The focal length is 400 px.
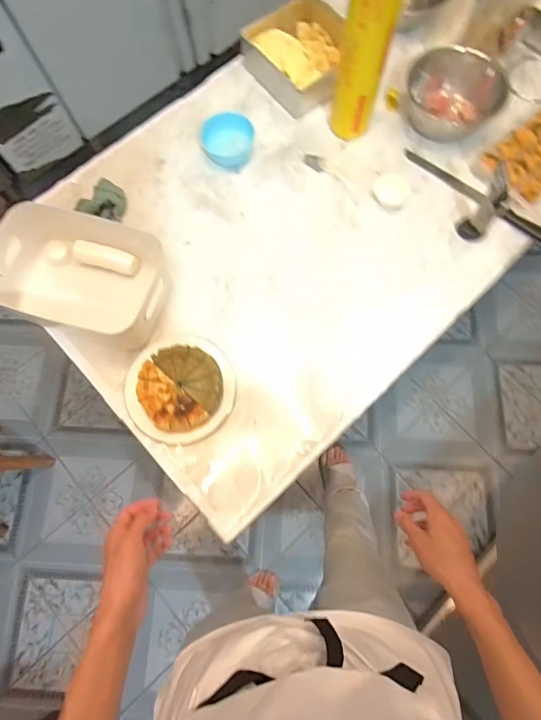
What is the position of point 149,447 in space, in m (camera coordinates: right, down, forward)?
(-0.217, 0.158, 0.722)

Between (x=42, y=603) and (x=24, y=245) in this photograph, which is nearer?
(x=24, y=245)

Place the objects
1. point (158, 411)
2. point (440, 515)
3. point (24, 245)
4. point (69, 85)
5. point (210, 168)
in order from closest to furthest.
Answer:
point (440, 515)
point (158, 411)
point (24, 245)
point (210, 168)
point (69, 85)

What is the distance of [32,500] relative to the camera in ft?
4.670

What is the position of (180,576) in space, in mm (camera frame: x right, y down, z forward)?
(-307, 738, 1360)

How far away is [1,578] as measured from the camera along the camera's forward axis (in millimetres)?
1358

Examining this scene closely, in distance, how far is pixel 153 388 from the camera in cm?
70.8

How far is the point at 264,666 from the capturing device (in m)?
0.443

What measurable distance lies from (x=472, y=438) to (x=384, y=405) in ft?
1.157

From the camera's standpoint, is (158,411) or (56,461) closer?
(158,411)

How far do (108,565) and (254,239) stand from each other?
62.8 cm

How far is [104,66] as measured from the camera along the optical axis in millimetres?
1497

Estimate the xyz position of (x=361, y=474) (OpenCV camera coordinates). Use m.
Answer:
(0.331, 0.415, 1.451)

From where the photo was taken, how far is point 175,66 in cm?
169.2

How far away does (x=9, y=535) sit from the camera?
1392mm

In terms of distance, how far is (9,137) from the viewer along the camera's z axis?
1.462 meters

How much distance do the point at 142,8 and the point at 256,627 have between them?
1912mm

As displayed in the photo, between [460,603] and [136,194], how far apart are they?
93.3 cm

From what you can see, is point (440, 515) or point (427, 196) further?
point (427, 196)

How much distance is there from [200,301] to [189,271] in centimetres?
7.1

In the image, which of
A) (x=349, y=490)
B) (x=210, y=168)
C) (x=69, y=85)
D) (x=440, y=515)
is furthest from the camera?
(x=69, y=85)

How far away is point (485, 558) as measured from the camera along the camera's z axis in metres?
1.361

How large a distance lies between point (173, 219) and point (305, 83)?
415 millimetres
